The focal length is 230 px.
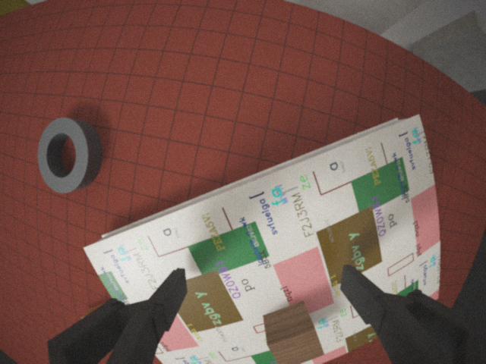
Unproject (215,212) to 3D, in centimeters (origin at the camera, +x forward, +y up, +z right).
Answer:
(12.9, -1.7, -1.5)

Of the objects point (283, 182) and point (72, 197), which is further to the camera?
point (72, 197)

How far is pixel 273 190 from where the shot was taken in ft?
0.420

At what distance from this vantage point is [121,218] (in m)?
0.156

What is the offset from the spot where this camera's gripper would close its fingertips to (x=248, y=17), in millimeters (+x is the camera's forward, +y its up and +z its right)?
(17, 174, -9)

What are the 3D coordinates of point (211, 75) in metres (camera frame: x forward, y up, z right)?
(0.144, 0.071, -0.021)

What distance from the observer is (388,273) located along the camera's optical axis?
138 mm

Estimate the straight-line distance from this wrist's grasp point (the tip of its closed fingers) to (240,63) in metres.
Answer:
0.139

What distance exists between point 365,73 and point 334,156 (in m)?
0.080

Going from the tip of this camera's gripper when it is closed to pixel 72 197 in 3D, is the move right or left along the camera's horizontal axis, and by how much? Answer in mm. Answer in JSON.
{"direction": "left", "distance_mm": 151}

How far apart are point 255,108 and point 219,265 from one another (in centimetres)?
10.2

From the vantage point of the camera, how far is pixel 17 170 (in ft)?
0.488

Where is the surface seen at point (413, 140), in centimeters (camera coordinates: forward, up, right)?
(12.5, 2.8, 11.4)

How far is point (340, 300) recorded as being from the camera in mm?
139

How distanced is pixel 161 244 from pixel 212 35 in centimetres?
14.3

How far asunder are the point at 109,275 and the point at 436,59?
1.477 m

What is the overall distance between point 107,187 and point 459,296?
0.687 m

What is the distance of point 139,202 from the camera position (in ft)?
0.508

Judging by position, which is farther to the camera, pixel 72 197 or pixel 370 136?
pixel 72 197

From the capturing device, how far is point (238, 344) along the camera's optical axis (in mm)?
143

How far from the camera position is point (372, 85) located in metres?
0.146

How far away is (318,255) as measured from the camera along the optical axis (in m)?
0.134

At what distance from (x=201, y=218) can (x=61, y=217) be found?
134mm
